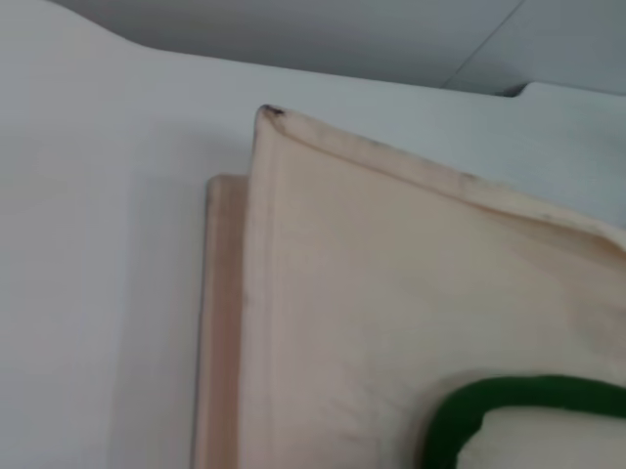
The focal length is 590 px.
What's the depth to the point at (225,15)?
around 33.9 centimetres

Tell me the distance from the camera to the point at (192,213).
around 25.7 centimetres

Determine whether the point at (83,57) or the point at (566,149) is closer to the camera.
the point at (83,57)

How far is the point at (225,15) away from the point at (83,57)?
around 9.8 centimetres

Tell me the distance from the camera to the point at (59,388).
around 19.9 centimetres

What's the distance from my viewpoint to the point at (156,83)?
around 28.3 centimetres

